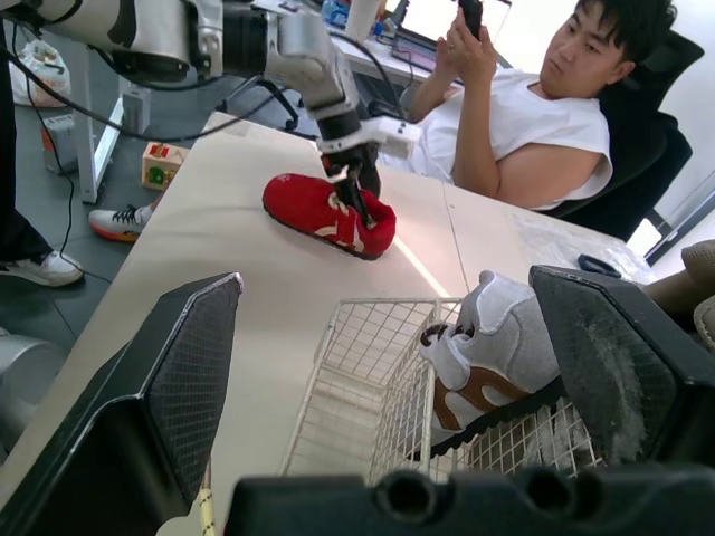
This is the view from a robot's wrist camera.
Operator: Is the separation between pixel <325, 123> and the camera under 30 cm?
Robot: No
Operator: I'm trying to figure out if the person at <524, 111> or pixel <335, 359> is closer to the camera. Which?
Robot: Pixel <335, 359>
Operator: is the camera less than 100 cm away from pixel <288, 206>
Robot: Yes
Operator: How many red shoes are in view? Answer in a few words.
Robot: One red shoe
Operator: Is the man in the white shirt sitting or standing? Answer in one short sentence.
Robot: He is sitting in a chair.
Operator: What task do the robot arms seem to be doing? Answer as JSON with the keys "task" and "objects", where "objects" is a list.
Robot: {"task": "handling shoes at a table, likely sorting them with a wire basket", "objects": ["shoes", "wire basket"]}
